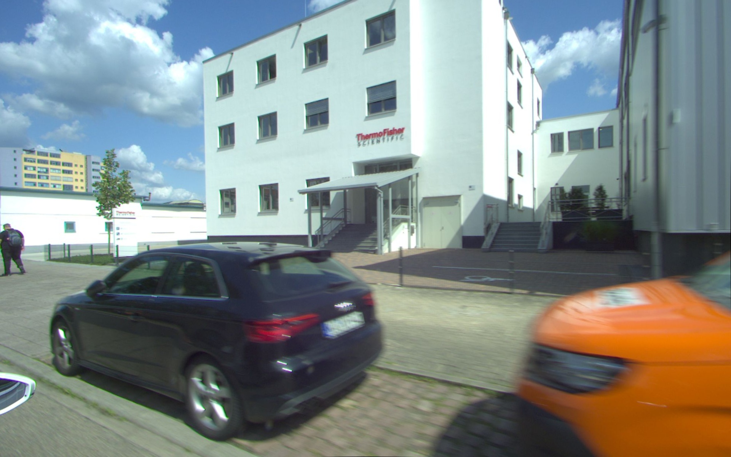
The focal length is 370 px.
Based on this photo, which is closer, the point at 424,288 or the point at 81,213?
the point at 424,288

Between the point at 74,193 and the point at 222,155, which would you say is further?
the point at 74,193

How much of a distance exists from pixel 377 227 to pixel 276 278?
1517 centimetres

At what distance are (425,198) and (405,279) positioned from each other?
10692mm

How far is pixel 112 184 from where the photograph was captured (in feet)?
64.6

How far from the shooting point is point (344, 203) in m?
21.2

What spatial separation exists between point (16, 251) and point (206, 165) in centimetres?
1571

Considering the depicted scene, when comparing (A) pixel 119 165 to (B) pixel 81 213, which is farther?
(B) pixel 81 213

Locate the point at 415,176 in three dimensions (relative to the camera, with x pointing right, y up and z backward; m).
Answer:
(2.69, 3.02, -20.08)

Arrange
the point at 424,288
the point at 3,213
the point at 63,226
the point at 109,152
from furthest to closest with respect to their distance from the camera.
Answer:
the point at 63,226, the point at 3,213, the point at 109,152, the point at 424,288

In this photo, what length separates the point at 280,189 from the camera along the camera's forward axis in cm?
2423

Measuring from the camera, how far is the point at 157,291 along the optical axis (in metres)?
3.30

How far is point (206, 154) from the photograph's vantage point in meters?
28.4

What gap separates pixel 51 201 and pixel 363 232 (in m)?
25.7

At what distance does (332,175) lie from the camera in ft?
71.9

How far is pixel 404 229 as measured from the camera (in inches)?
733

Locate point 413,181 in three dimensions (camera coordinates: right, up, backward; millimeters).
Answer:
(2568, 2773, -20145)

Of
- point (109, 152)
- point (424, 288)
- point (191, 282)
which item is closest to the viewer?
point (191, 282)

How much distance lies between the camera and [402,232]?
1846 centimetres

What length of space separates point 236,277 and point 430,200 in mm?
17414

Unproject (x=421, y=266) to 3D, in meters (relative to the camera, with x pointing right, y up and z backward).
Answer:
(1.85, -0.98, -12.43)

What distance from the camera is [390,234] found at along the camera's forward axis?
17.2 m

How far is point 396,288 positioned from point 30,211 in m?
31.7
